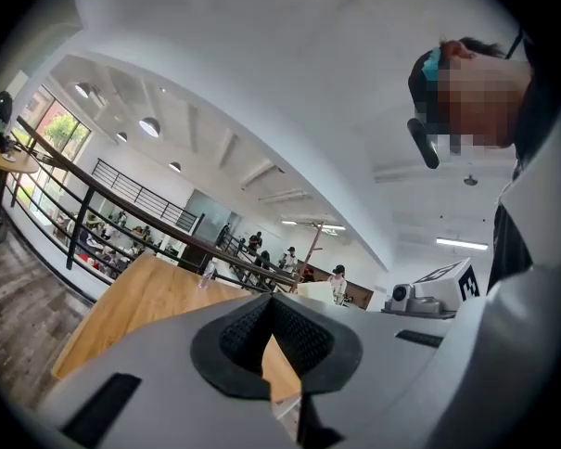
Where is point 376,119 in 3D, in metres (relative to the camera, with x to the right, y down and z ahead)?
(1.437, -1.546, 1.570)

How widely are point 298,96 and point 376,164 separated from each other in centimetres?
190.9

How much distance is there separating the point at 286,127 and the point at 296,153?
1.104 feet

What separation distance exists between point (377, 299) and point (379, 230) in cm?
229.7

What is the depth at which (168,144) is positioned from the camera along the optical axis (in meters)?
4.573

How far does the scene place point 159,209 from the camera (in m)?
4.917

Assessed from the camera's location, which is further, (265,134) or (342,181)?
(342,181)

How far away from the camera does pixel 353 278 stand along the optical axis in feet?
14.166

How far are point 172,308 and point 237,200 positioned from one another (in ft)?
21.841

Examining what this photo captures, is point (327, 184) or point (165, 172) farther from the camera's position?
point (165, 172)

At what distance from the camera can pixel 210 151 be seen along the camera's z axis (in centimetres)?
492.6

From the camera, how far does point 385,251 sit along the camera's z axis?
3.132 m

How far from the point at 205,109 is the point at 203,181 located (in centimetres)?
550.7

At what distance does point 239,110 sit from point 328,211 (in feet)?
5.634

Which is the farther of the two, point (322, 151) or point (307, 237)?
point (307, 237)

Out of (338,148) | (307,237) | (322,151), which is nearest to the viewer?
(322,151)

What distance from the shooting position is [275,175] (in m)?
4.785

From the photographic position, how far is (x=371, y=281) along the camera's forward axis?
3.878 metres

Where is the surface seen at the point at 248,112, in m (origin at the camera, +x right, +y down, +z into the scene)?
(-0.319, -1.147, 1.192)

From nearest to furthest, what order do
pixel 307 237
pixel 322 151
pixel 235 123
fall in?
pixel 235 123, pixel 322 151, pixel 307 237

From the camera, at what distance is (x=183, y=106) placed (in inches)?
106.47

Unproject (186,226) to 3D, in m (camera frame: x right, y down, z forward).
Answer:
(-4.449, 0.106, 5.898)

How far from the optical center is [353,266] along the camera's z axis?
450.8 cm
